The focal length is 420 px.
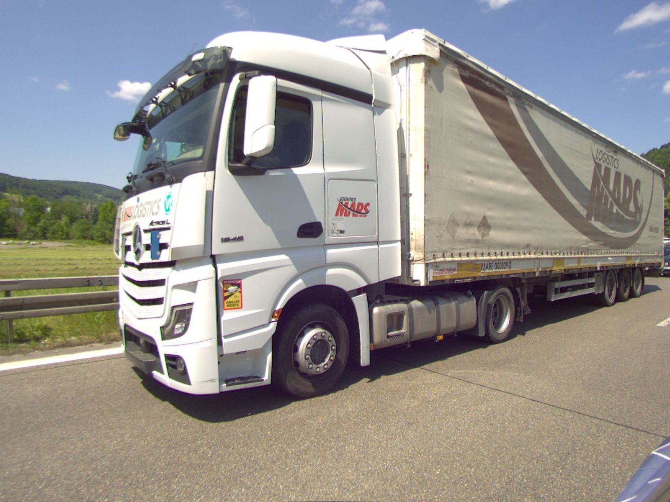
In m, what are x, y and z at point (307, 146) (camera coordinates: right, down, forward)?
(-0.29, -1.05, 4.34)

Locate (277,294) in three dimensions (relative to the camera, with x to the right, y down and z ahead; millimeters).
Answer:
(-533, 392, 3851)

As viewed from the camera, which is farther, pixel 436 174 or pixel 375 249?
pixel 436 174

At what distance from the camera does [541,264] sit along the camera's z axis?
7.41 metres

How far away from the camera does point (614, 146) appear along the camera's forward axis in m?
10.2

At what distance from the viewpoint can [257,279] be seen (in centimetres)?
375

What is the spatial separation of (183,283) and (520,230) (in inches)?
213

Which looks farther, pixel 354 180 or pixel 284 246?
pixel 354 180

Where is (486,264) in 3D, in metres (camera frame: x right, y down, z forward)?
(2.22, 0.19, 6.14)

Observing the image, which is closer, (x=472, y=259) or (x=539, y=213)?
(x=472, y=259)

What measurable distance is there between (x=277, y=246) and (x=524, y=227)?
484cm

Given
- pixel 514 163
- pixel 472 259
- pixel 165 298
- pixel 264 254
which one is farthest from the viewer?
pixel 514 163

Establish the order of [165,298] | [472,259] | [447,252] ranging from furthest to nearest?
[472,259] → [447,252] → [165,298]

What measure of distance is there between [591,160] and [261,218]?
27.7 feet

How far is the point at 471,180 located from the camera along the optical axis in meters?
5.85

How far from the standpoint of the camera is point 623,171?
423 inches

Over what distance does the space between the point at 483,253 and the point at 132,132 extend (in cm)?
497

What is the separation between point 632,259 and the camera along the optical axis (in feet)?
37.2

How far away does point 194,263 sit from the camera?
3.68 m

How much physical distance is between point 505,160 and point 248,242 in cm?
459

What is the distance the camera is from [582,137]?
8696 mm

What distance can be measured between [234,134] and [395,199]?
2126mm

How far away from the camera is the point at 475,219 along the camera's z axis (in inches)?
234
